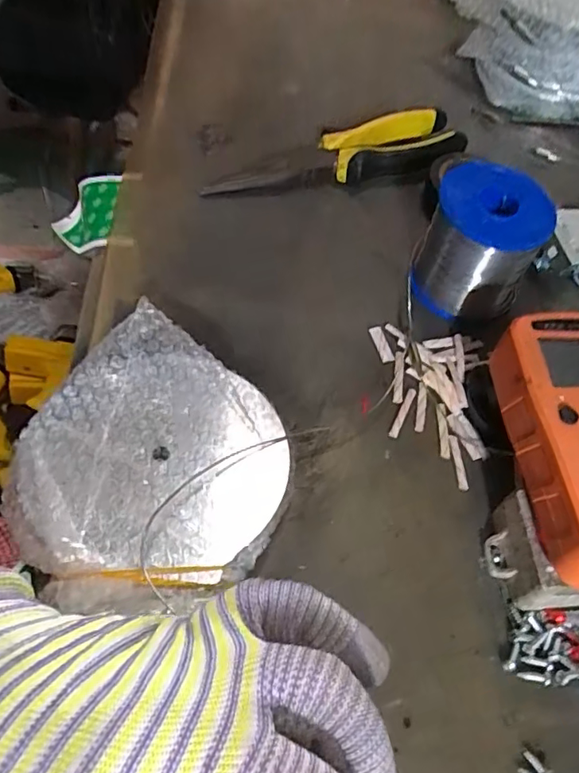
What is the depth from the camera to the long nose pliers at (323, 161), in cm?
38.4
